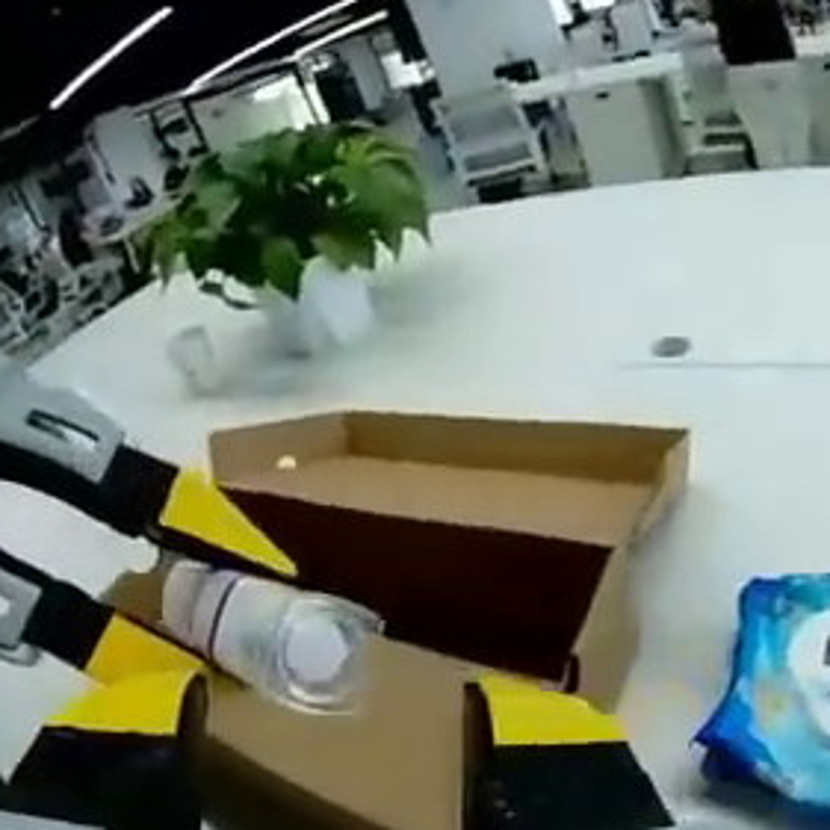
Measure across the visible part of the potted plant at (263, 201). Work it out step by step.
True size ≈ 24.6 cm
Edges: (197, 165), (374, 262)
Size in the image = √((374 - 197)² + (262 - 165)²) = 202 px
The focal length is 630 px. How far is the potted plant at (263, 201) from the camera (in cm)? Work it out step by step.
Depth = focal length · true size / size in the image = 630 · 24.6 / 202 = 76.7 cm
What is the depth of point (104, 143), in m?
5.619
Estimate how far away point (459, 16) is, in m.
4.815
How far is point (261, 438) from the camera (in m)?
0.484
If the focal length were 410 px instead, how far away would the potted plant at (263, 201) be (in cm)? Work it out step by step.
Depth = focal length · true size / size in the image = 410 · 24.6 / 202 = 49.9 cm
